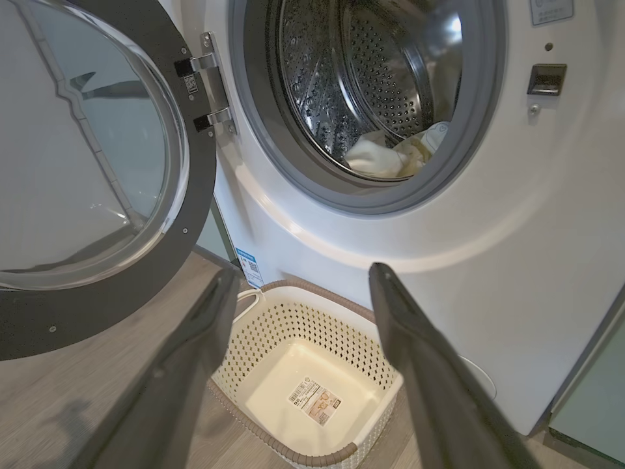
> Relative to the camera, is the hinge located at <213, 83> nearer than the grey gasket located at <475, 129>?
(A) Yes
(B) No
(B) No
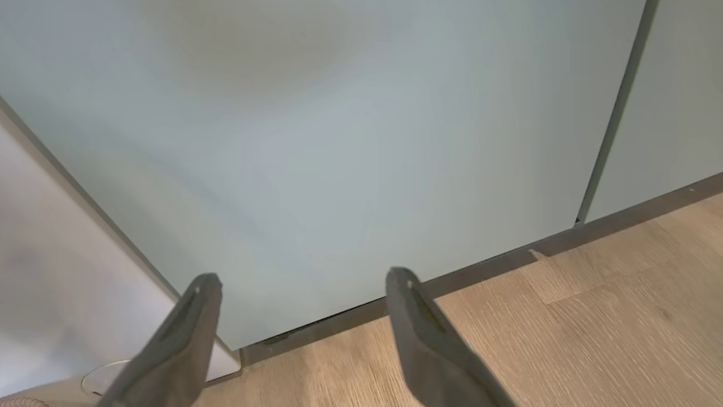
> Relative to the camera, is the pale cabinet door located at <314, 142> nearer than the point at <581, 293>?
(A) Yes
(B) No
(A) Yes
